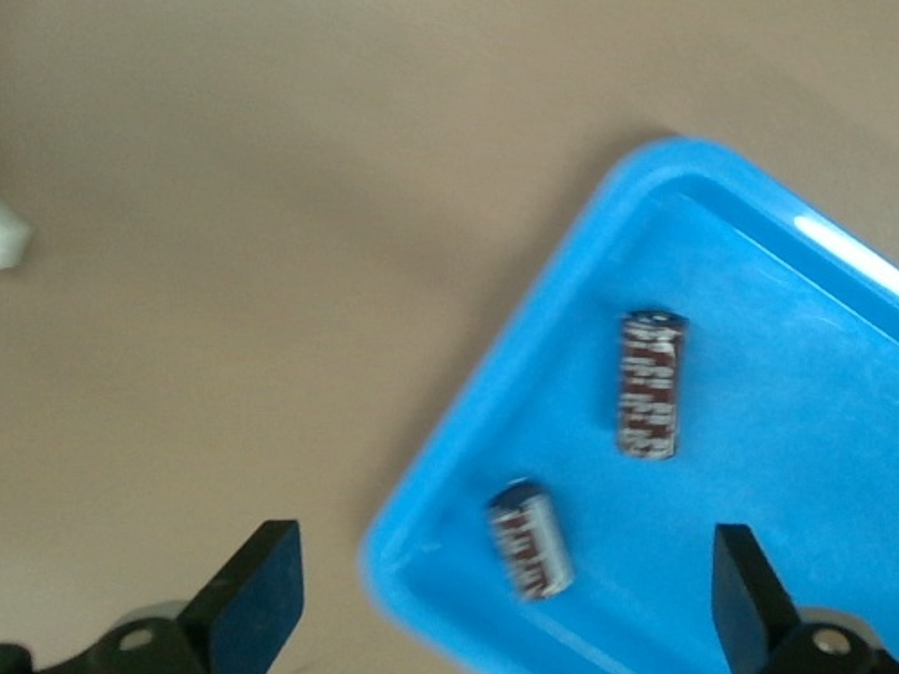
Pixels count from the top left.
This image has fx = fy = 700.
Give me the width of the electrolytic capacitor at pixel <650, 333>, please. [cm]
About 2.3 cm.

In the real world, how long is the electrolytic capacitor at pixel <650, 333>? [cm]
About 6.2 cm.

